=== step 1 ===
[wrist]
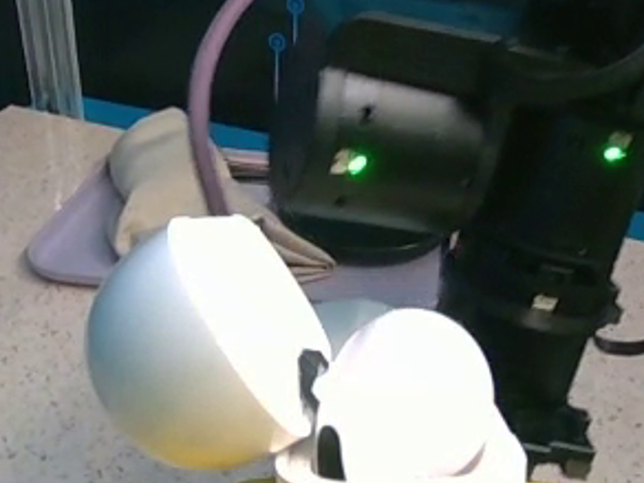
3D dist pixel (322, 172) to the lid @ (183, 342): 0.17 meters.
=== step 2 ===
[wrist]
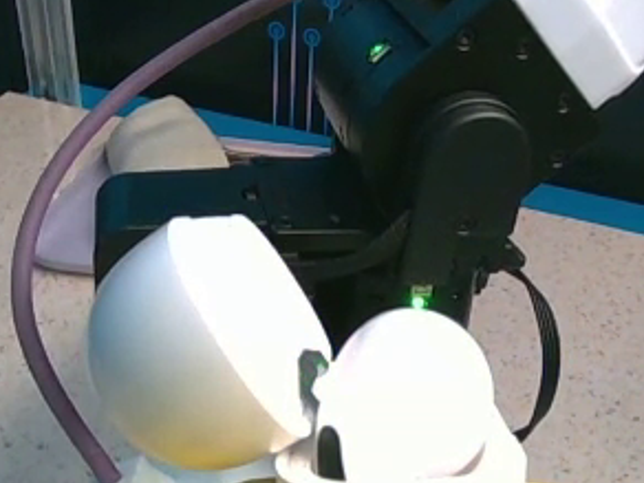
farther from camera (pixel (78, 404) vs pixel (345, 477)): Pixel (78, 404).
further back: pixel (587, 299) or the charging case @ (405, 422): Pixel (587, 299).
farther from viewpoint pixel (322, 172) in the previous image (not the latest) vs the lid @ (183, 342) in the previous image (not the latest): Pixel (322, 172) in the previous image (not the latest).
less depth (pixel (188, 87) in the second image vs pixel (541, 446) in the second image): Pixel (541, 446) in the second image.
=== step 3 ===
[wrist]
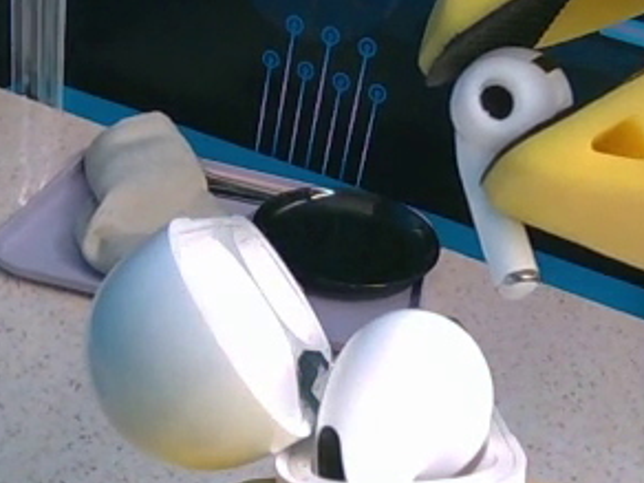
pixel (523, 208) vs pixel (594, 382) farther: Pixel (594, 382).
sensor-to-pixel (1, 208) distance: 0.68 meters.
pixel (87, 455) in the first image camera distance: 0.48 meters.
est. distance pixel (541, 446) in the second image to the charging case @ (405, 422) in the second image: 0.44 meters.
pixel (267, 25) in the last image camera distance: 0.80 meters.
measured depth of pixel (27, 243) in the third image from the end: 0.67 meters.
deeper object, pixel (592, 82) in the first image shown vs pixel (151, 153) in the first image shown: Pixel (151, 153) in the first image shown.
